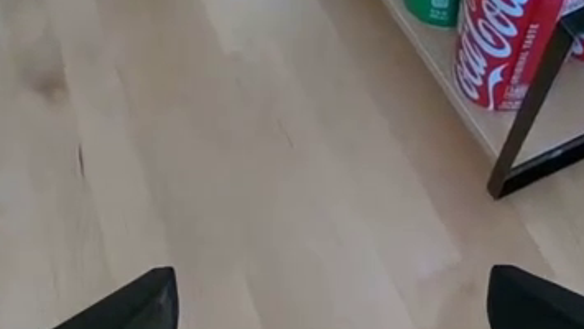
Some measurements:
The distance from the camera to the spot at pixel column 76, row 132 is 18.0 inches.
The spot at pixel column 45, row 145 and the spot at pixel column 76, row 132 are 1.2 inches apart.
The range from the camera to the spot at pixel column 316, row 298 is 14.2 inches.
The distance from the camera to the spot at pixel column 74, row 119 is 18.3 inches.
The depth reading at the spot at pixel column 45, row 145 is 18.0 inches.
